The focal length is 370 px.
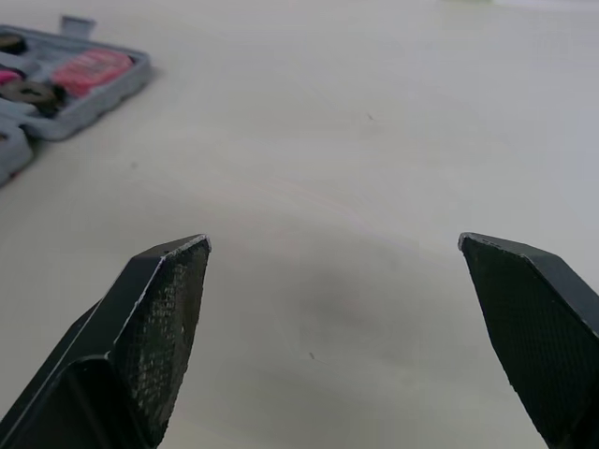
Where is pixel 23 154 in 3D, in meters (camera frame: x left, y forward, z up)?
(0.183, 0.240, 0.046)

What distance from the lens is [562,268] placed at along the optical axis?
0.229 ft

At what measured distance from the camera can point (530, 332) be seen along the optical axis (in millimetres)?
71

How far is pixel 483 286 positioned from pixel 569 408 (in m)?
0.034

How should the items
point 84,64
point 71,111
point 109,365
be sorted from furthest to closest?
point 84,64
point 71,111
point 109,365

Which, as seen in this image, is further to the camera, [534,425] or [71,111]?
[71,111]

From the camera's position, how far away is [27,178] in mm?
238

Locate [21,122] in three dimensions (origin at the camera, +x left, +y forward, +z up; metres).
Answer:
(0.197, 0.256, 0.073)

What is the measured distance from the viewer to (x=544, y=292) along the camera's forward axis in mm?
67

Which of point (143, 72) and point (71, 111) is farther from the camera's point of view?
point (143, 72)

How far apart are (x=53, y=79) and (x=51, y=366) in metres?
0.325

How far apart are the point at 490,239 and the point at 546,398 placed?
0.037m

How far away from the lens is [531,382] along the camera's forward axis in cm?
7.1

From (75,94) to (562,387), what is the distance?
0.349m

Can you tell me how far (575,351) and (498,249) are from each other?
0.088ft

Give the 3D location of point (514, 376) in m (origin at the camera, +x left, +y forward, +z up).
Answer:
(-0.046, 0.077, -0.033)

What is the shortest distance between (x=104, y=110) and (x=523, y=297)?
31.1 cm

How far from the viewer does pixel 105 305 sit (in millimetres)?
62

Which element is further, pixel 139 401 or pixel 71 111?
pixel 71 111

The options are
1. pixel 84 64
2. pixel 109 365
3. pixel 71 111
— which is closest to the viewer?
pixel 109 365

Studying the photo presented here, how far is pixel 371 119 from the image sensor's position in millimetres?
277

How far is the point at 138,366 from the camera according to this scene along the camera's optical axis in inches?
2.40

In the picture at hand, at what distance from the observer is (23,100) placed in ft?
0.902
